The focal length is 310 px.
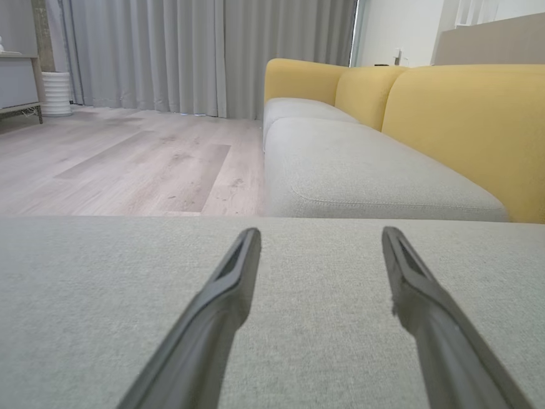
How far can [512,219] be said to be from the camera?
2.224 ft

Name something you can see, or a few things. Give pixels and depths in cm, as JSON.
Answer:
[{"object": "pale wooden floor", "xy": [107, 162], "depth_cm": 179.7}, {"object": "yellow backrest", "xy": [532, 130], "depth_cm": 64.2}]

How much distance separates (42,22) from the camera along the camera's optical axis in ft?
8.791

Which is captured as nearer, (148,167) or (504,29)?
(504,29)

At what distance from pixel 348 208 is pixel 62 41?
3.877m

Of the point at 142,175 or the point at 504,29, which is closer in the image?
the point at 504,29

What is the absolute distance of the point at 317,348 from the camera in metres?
0.215

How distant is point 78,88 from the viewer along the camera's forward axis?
3495mm

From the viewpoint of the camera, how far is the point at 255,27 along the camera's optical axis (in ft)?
10.820

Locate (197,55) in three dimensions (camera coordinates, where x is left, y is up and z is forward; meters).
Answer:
(0.777, 1.567, 3.373)

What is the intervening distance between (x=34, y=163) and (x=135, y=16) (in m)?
2.278

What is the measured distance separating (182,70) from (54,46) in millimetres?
1155

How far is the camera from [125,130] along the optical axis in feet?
8.529

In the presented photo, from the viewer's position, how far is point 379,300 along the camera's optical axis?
26.0 cm

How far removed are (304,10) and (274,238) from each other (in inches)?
140.64

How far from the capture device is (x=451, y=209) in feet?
2.042

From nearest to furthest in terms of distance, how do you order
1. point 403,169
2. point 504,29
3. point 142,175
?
point 403,169
point 504,29
point 142,175

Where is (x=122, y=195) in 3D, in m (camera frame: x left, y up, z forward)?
(0.634, 0.039, 1.403)
